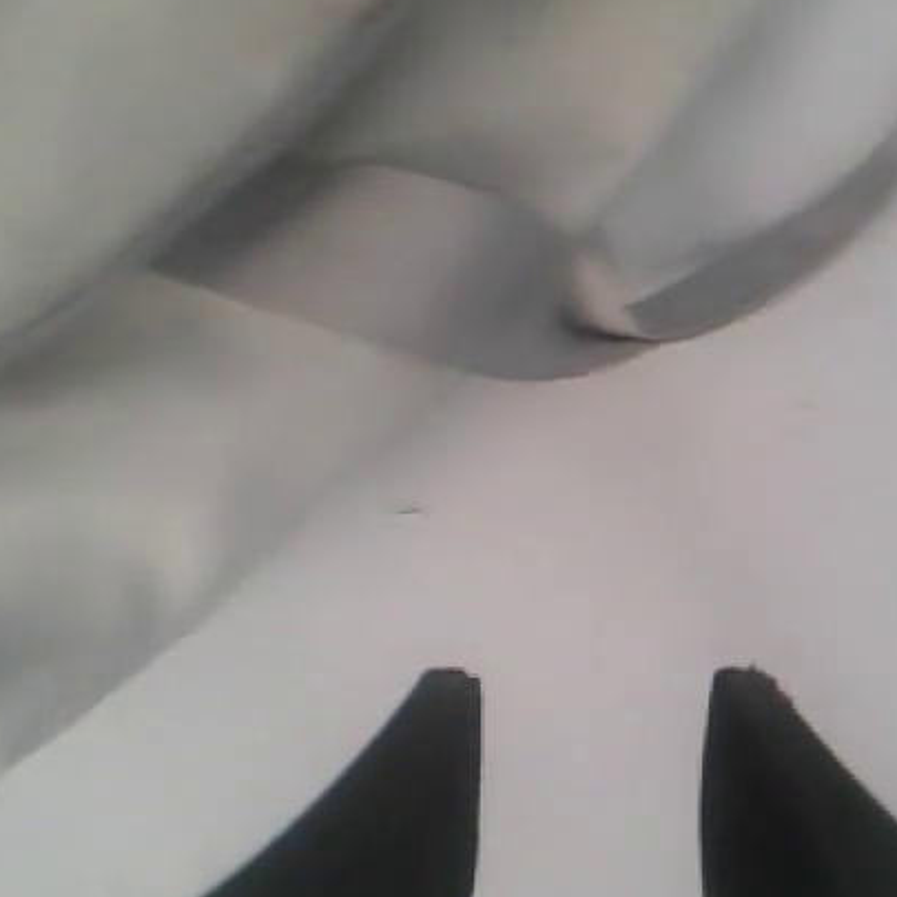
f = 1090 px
> Give the depth of the bag located at (x=83, y=497) relative to the camera.
7.9 inches
> I need to line up with the bag located at (x=83, y=497). How far sideways?
3.7 inches to the left
